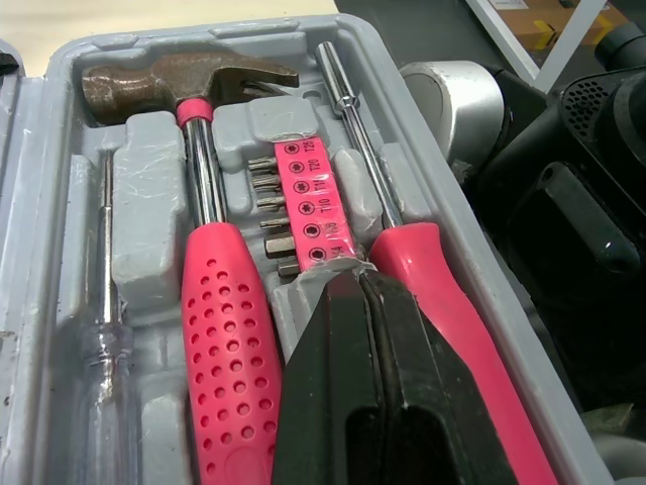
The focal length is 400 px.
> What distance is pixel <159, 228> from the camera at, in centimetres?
The camera sees pixel <159, 228> at a depth of 10.9cm.
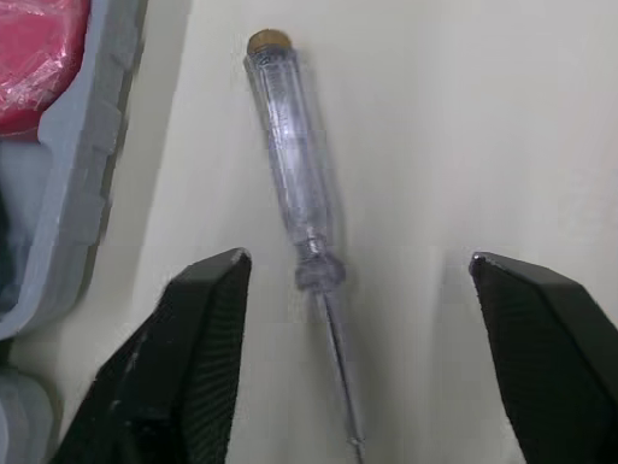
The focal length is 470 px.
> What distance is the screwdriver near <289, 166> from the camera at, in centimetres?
The camera sees the screwdriver near <289, 166> at a depth of 12.9cm.
